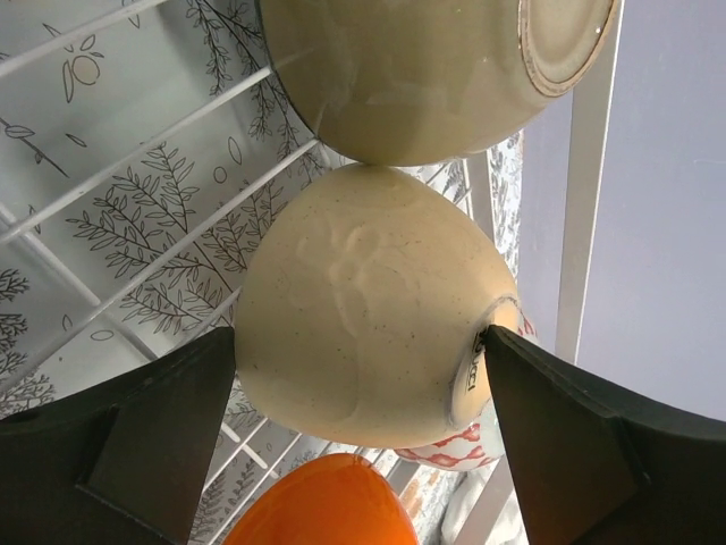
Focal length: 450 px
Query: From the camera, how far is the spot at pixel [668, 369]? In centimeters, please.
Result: 48.3
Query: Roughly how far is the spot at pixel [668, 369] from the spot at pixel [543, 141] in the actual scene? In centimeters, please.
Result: 28.9
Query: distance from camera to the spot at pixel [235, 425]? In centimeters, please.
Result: 22.0
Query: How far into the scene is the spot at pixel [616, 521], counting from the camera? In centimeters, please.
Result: 7.2
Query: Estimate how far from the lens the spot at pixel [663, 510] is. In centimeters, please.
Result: 6.2
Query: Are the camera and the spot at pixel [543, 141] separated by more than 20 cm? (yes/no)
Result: yes
